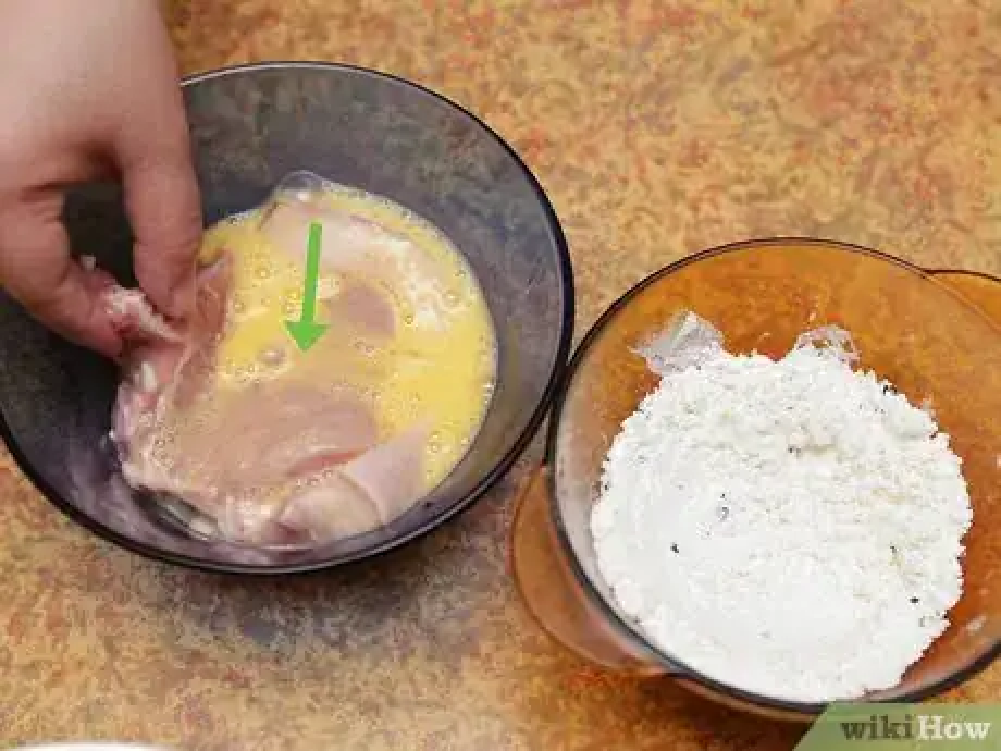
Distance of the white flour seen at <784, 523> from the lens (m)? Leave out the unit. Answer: 0.719
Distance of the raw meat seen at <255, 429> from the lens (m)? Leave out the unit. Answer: 0.743
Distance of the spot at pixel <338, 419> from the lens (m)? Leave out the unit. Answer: 0.745
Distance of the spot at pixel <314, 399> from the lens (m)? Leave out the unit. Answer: 0.750
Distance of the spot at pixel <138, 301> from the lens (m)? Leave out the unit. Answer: 0.730
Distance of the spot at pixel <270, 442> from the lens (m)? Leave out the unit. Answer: 0.739
